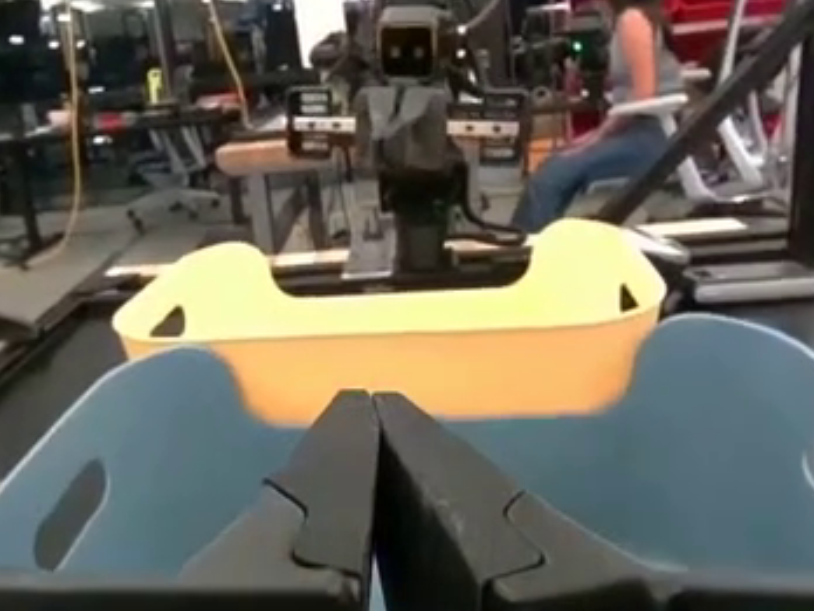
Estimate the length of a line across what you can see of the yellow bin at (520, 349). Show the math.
Actual size ≈ 25.0 cm
Edge pixels: (121, 336), (656, 313)
Size in the image = √((656 - 121)² + (336 - 313)²) = 535 px
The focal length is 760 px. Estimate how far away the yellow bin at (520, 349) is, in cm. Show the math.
Depth = focal length · actual size / size in the image = 760 · 25.0 / 535 = 35.5 cm
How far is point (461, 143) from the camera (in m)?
0.575
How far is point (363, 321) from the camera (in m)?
0.518
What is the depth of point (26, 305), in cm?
335.6
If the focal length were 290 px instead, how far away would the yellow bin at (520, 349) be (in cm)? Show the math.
Depth = focal length · actual size / size in the image = 290 · 25.0 / 535 = 13.6 cm
